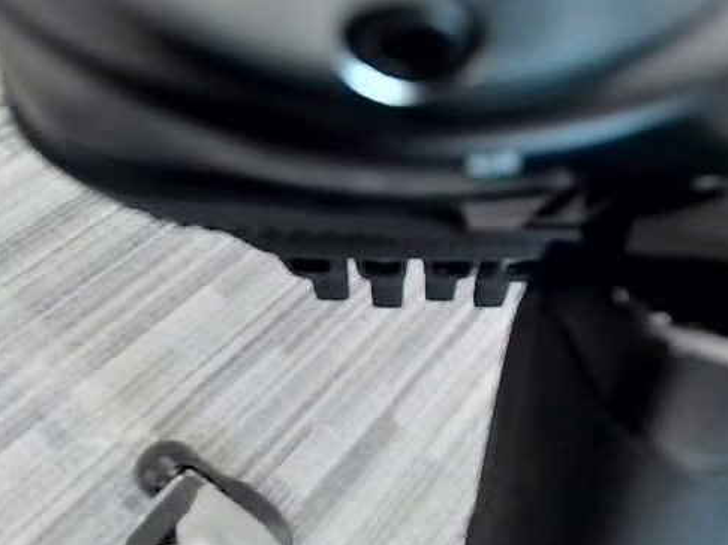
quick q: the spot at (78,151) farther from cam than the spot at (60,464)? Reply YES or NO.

NO

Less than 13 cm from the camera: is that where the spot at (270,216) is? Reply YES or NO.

YES

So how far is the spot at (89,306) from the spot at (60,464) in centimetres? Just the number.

17.8

